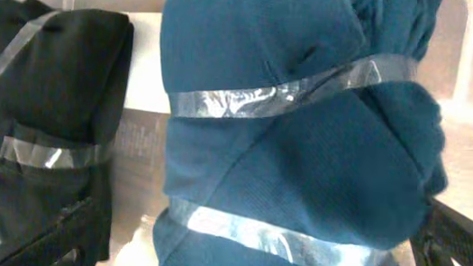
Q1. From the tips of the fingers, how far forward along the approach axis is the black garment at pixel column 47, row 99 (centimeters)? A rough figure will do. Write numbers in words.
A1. Nine centimetres.

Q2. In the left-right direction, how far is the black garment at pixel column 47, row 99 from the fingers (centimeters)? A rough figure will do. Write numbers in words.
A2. Twelve centimetres left.

